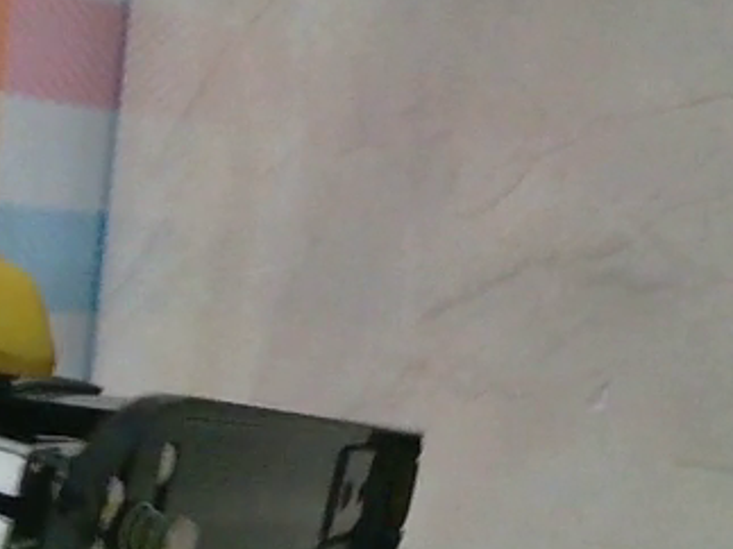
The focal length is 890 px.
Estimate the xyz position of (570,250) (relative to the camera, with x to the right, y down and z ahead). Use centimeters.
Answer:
(6.5, -0.8, 28.1)

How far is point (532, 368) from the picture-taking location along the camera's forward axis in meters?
0.294

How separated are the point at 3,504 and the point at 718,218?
191 mm

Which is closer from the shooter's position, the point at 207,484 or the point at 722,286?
the point at 207,484

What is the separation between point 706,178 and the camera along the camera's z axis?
23.9 centimetres

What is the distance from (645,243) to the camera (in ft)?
0.841

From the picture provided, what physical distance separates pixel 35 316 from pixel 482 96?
0.696 feet

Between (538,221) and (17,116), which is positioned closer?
(538,221)

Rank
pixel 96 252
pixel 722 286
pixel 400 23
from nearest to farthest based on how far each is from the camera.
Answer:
pixel 722 286 → pixel 400 23 → pixel 96 252

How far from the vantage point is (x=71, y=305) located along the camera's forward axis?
0.762m

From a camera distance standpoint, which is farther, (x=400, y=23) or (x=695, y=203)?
(x=400, y=23)

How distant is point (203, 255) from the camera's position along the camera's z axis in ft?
1.748

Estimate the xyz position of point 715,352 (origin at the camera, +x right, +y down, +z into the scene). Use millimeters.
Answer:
(93, 21, 234)

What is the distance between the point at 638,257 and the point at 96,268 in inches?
23.46

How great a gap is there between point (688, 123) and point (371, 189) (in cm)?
16.2

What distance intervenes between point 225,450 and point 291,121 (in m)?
0.340

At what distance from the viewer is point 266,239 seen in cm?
46.3

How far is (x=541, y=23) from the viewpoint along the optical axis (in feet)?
0.978

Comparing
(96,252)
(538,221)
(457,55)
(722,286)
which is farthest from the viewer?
(96,252)

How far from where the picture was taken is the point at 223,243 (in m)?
0.511

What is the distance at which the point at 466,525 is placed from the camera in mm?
317

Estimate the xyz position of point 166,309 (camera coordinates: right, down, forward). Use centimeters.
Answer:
(-12.9, 2.3, 58.0)

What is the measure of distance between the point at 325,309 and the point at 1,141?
42.1 cm
